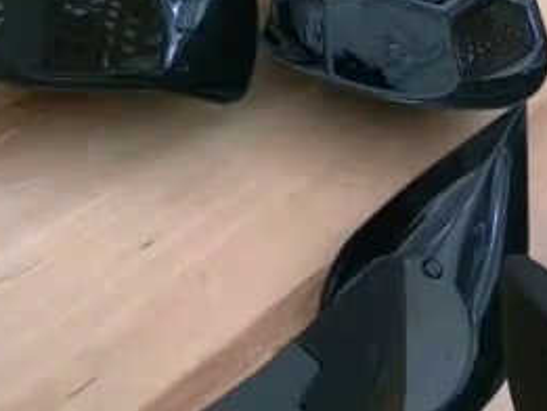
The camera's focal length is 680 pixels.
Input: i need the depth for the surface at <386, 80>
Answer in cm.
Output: 19.9 cm
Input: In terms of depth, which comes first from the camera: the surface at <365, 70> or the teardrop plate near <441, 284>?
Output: the teardrop plate near <441, 284>
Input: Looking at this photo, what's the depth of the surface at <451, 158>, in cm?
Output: 17.6 cm
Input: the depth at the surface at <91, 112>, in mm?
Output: 182 mm
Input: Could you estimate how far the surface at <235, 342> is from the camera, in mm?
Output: 160 mm
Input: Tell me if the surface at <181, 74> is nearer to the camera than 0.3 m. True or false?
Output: true
